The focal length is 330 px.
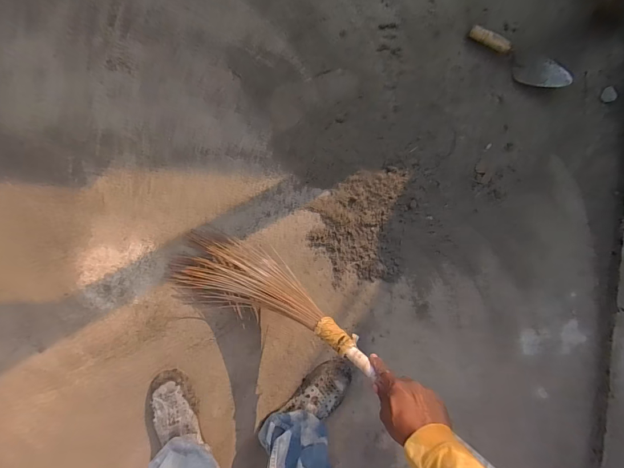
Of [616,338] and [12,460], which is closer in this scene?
[12,460]

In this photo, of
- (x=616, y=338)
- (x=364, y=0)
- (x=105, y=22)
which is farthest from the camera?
(x=616, y=338)

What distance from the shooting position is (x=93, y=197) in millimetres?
801

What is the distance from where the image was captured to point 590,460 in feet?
3.110

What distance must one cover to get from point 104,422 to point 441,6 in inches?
55.23

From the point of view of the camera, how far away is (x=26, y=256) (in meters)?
0.783

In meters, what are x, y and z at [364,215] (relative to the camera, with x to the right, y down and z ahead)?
(0.139, -0.049, 0.875)

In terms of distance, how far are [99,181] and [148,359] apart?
462 millimetres

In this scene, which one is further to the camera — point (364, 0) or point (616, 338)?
point (616, 338)

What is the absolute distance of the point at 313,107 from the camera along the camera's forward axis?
33.56 inches

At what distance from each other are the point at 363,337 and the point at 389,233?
293 mm

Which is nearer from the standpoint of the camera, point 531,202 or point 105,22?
point 105,22

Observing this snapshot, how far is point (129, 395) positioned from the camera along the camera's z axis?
0.841 m

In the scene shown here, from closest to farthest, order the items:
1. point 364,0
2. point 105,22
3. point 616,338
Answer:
point 105,22 < point 364,0 < point 616,338

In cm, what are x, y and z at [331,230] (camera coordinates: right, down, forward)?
(5.0, -0.8, 86.6)

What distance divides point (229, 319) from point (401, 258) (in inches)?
19.00

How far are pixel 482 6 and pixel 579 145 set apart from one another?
487 millimetres

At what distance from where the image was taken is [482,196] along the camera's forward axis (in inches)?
36.17

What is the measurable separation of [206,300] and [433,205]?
0.655 m

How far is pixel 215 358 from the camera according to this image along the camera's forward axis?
85.3 cm

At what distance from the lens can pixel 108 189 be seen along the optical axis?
0.805 m

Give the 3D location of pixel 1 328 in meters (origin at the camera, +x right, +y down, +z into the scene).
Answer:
(-0.742, 0.225, 0.786)

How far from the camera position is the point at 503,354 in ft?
3.136
